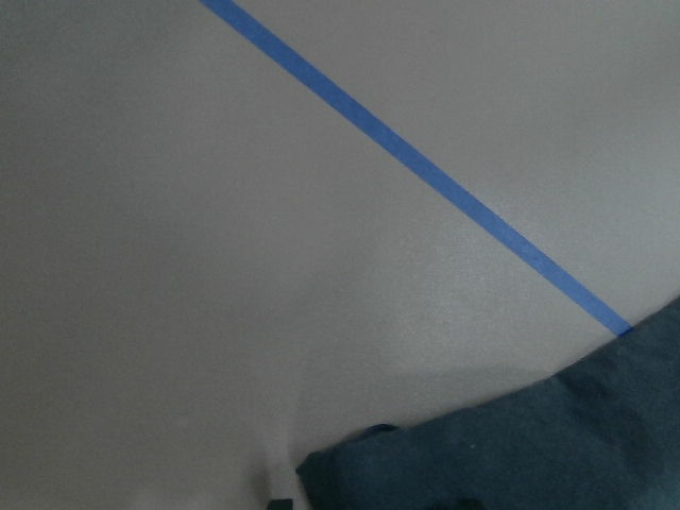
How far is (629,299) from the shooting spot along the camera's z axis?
241 millimetres

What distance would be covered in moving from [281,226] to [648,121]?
0.746ft

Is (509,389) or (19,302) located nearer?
(19,302)

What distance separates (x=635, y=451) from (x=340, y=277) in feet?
0.506

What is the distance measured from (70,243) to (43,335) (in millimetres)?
30

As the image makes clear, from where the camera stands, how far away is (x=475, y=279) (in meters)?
0.212

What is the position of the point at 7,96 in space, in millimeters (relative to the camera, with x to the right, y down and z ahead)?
(-111, -54, 164)

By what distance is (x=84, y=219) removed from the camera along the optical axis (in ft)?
0.536

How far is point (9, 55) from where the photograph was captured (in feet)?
0.549

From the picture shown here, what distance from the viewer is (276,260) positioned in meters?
0.181

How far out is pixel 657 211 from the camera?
26.3cm

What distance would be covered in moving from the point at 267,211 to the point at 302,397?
2.70 inches

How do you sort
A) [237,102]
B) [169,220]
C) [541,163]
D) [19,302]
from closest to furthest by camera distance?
[19,302], [169,220], [237,102], [541,163]

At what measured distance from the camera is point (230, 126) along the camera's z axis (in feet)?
0.619

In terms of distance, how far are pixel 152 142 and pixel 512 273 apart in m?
0.158

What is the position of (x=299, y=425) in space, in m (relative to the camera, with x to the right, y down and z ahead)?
(-0.014, 0.058, 0.171)

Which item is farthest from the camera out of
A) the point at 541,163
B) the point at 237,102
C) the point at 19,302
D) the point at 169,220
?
the point at 541,163

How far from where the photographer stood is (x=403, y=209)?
20.8 cm

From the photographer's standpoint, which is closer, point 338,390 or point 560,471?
point 338,390

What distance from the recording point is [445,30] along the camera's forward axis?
240mm

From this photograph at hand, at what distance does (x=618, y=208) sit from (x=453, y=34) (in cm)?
12.2

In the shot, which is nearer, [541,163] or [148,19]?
[148,19]

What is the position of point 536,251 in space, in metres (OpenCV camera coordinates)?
(0.090, -0.003, 0.227)
